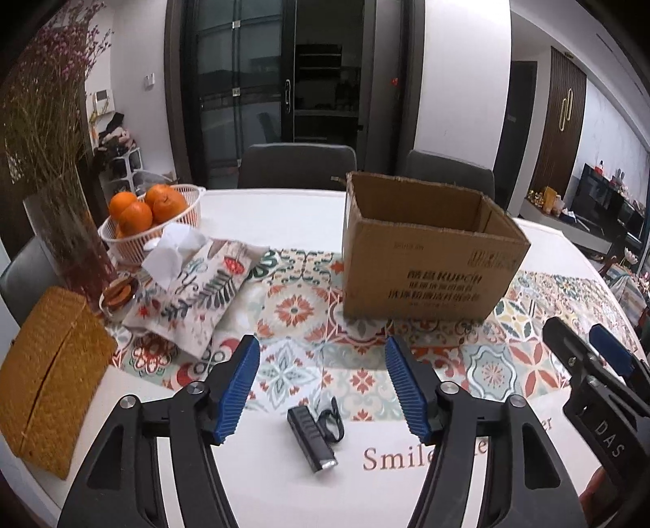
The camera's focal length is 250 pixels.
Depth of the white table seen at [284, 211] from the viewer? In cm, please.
56.1 cm.
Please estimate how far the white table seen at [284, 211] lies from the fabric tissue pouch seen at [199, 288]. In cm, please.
33.0 cm.
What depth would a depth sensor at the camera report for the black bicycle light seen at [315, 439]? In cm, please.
18.9 cm.
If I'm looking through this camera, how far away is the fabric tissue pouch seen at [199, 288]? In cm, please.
28.3 cm.
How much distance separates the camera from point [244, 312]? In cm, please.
33.1 cm.
